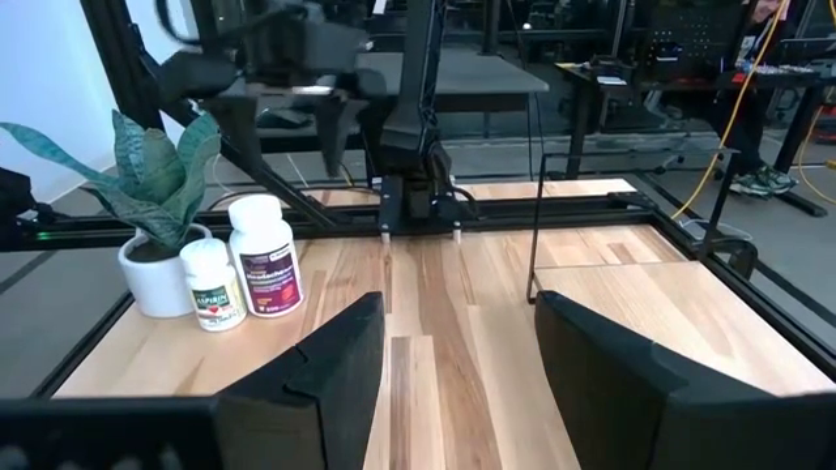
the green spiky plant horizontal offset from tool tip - Left: 30 centimeters
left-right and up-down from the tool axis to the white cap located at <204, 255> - Left: 24 centimeters and down: 11 centimeters
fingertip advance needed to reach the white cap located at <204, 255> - 30 centimeters
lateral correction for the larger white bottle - Left: 18 centimeters
